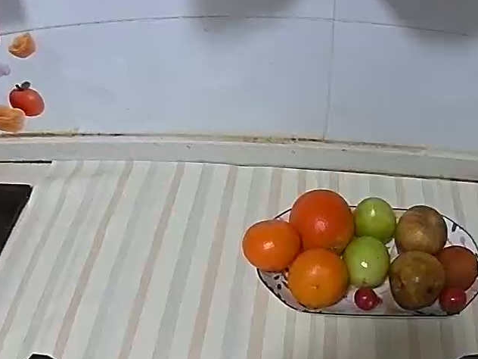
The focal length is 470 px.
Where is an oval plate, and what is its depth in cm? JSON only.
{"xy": [277, 280], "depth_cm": 52.4}
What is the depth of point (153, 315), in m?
0.516
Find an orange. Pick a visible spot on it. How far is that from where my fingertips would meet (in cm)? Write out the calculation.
Where the fingertips would meet: at (252, 343), depth ≈ 13.1 cm
Orange: at (319, 273), depth ≈ 47.2 cm
Ahead = object depth - fingertip depth = 47.2 - 13.1 = 34.1 cm
Right of the fingertips ≈ 6.8 cm
Down from the fingertips ≈ 1.8 cm
Distance = √(ahead² + right² + down²) = √(34.1² + 6.8² + 1.8²) = 34.8 cm
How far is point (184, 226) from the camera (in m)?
0.601
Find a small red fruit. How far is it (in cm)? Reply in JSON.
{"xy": [454, 301], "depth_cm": 46.3}
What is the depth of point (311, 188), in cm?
63.8
